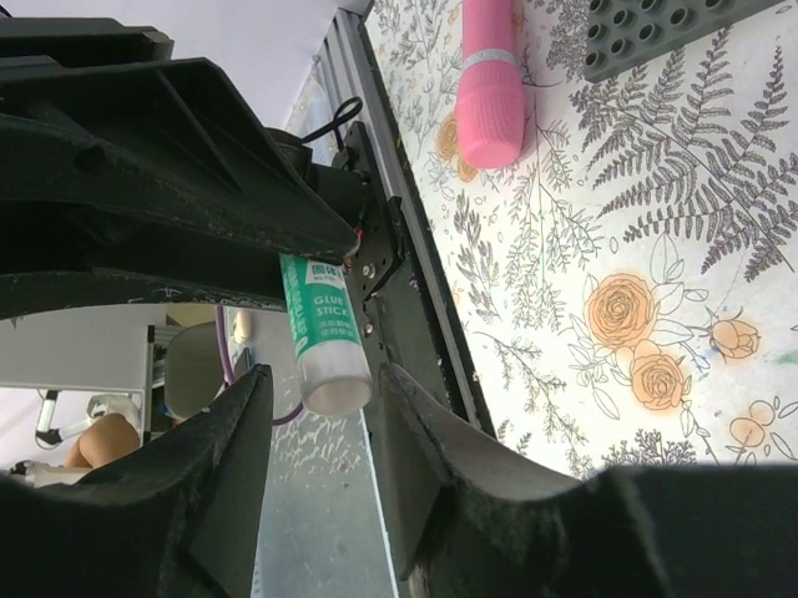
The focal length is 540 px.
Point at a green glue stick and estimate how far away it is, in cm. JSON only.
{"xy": [332, 360], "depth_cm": 14.3}
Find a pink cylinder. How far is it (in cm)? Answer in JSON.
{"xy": [489, 102], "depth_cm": 33.6}
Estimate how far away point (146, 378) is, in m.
2.359
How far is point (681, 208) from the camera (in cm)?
25.5
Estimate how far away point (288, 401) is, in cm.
69.0
